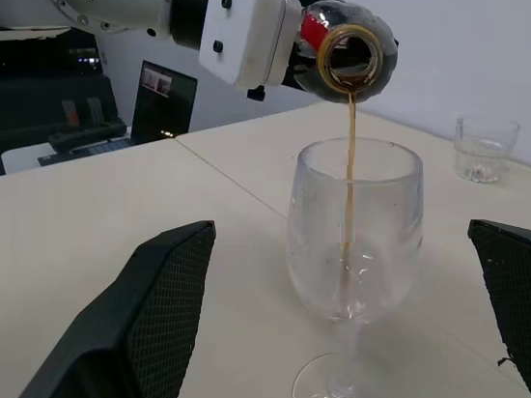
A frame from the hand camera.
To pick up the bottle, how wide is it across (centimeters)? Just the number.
4.7

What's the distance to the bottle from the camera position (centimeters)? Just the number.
17.8

